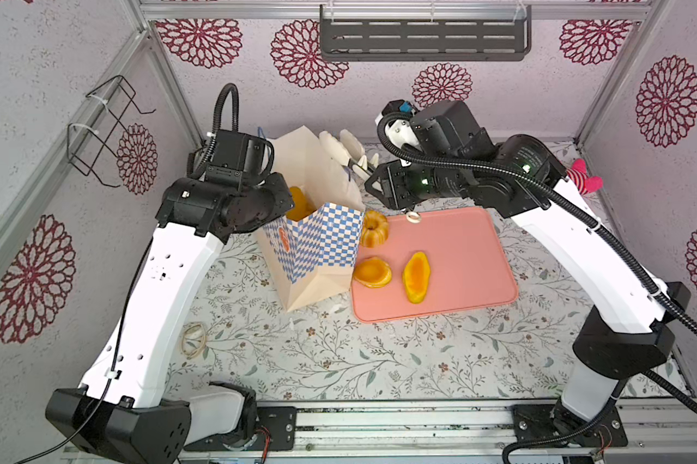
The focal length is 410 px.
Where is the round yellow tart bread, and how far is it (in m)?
(373, 272), 0.907 m
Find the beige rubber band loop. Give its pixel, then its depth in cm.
(184, 330), 85.8 cm
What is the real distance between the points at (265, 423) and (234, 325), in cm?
21.3
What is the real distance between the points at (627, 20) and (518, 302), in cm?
73.3
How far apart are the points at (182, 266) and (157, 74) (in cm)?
80.2
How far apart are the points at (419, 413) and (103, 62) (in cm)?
96.4
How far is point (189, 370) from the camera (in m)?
0.822
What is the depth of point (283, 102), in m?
1.182
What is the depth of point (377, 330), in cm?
87.2
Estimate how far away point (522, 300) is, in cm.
91.8
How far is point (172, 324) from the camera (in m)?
0.426
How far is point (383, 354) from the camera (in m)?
0.844
